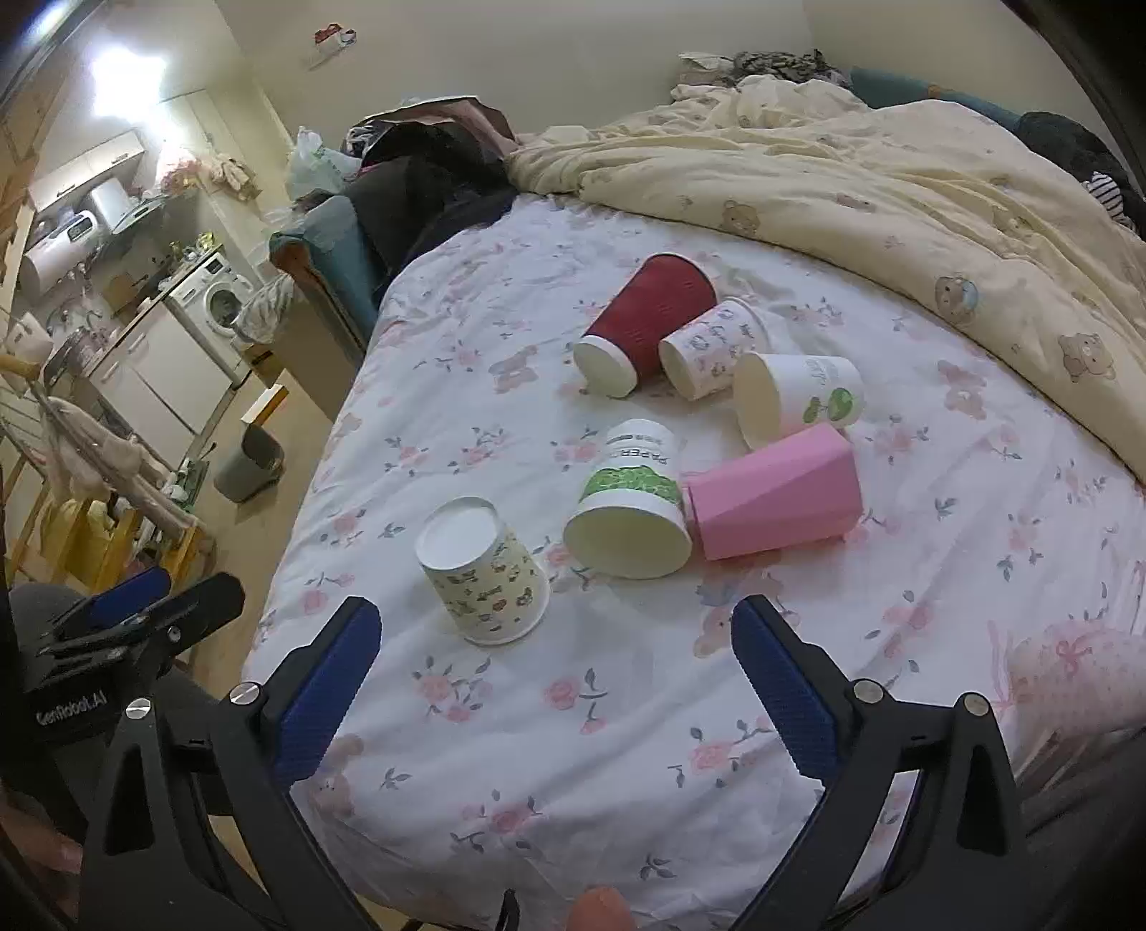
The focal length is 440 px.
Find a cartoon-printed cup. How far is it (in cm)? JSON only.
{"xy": [487, 580], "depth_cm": 22.9}
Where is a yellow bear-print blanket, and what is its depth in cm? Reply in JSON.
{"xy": [690, 160], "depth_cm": 49.9}
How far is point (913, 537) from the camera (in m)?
0.21
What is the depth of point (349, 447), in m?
0.41
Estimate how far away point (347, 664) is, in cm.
9.1
